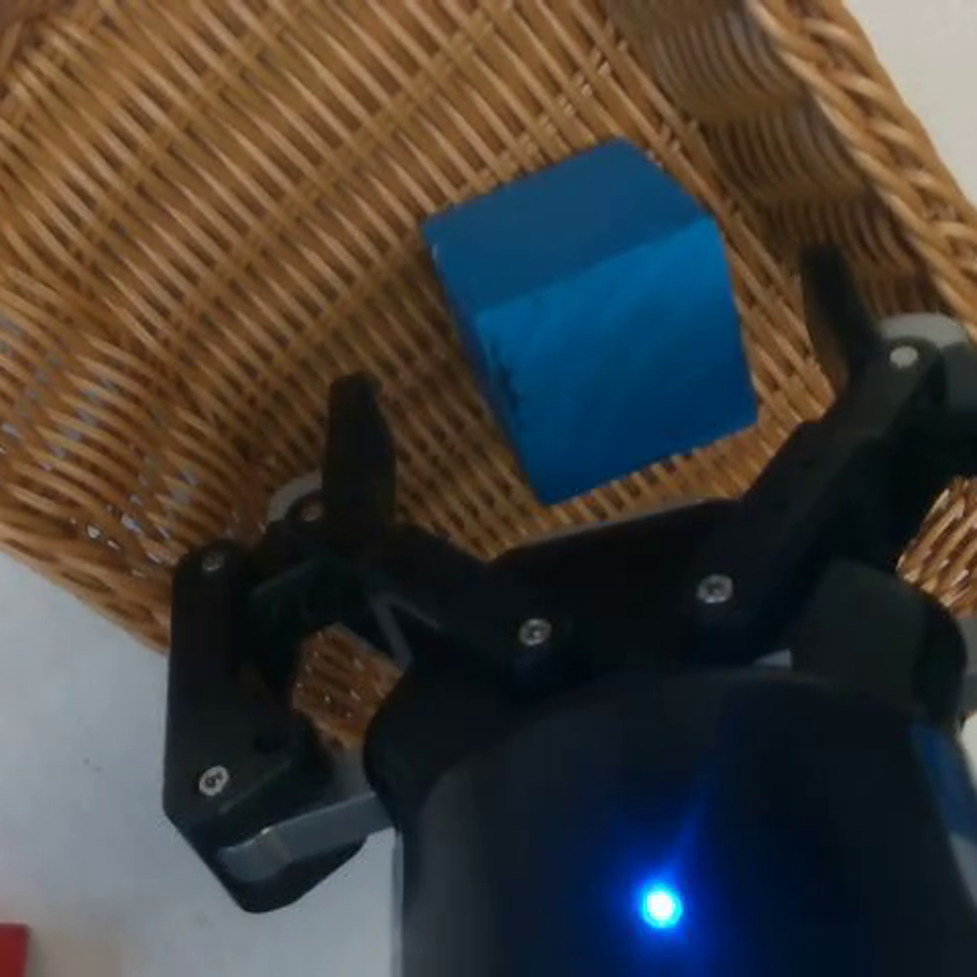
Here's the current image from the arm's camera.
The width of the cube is 51 mm.
